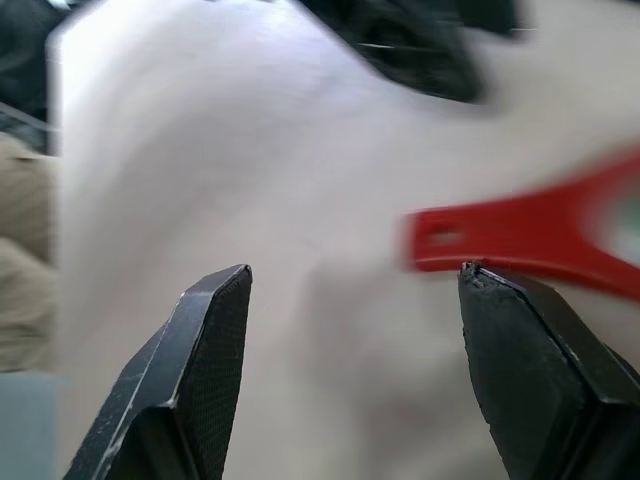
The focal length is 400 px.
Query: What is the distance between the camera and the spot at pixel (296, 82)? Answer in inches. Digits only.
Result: 7.2
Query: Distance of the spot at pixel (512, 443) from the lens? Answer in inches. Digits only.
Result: 2.8
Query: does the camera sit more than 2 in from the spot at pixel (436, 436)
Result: yep
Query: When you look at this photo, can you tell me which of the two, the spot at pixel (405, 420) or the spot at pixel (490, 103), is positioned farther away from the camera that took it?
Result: spot at pixel (490, 103)
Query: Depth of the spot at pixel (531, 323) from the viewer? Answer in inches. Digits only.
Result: 2.7
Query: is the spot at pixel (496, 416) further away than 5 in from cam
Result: nope
